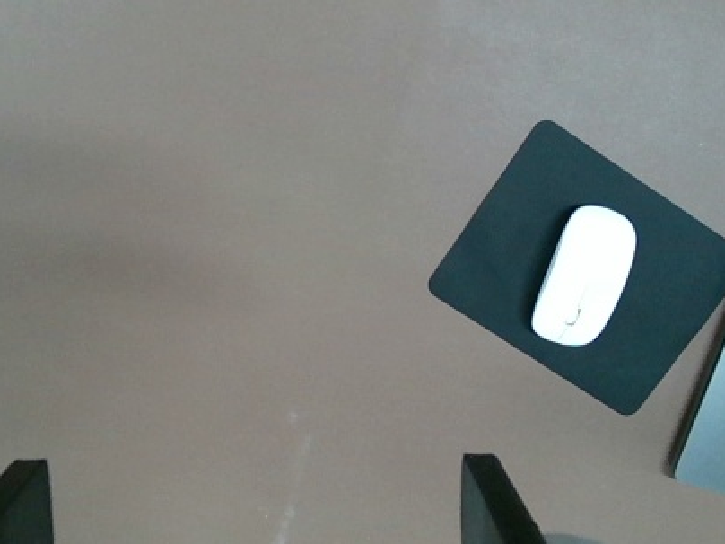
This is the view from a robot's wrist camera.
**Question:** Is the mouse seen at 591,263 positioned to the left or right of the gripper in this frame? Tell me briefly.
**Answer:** Looks like right.

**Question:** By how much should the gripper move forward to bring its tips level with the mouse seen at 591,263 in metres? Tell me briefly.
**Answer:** Around 0.364 metres to go.

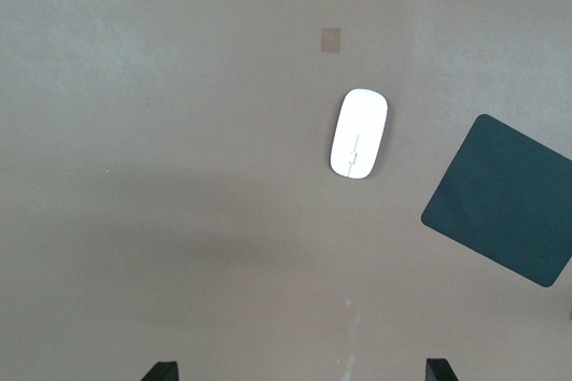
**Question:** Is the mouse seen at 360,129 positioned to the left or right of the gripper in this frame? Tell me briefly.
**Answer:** Looks like right.

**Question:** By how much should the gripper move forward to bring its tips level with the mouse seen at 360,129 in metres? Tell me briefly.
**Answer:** Around 0.373 metres to go.

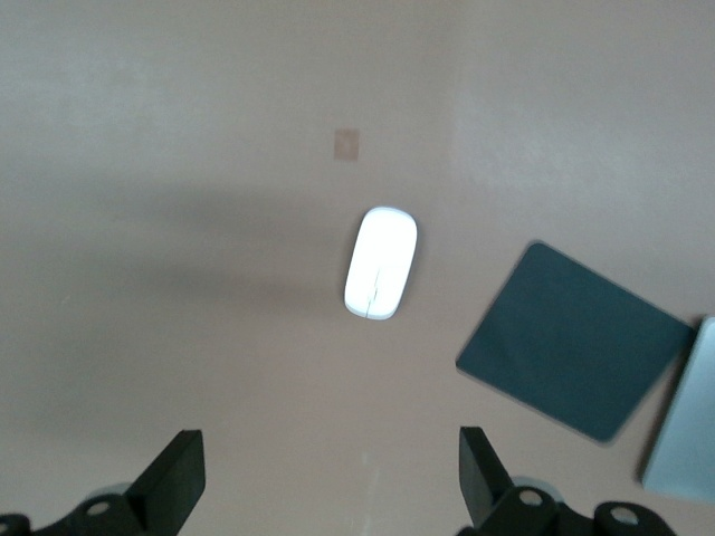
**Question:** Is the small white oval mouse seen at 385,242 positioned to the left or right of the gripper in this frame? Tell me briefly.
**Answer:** Looks like right.

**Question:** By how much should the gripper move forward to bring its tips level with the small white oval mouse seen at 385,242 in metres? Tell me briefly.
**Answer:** Around 0.276 metres to go.

